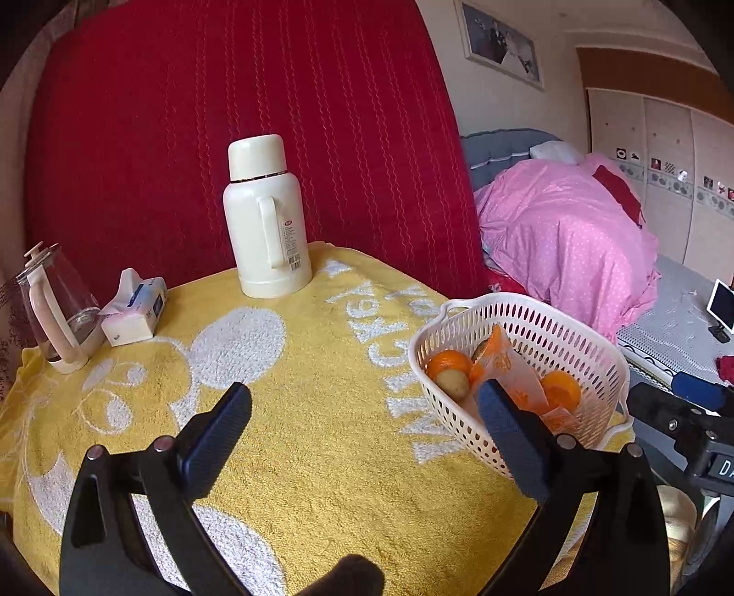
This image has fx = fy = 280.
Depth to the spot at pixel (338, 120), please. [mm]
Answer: 797
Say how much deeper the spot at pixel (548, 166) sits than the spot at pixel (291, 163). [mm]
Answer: 330
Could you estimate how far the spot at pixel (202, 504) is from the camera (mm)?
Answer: 149
